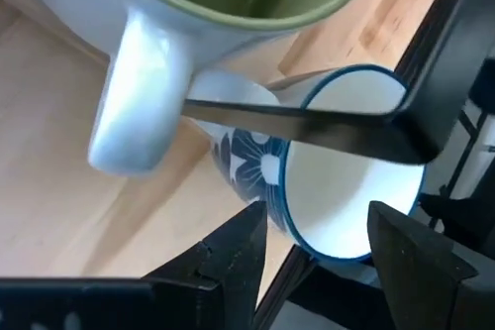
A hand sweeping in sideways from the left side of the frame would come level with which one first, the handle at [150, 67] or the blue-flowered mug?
the handle

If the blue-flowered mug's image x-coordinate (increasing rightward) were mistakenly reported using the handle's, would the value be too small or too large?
too small

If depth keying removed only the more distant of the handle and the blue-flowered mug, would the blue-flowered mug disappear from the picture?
yes

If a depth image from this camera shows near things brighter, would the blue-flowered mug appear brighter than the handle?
no

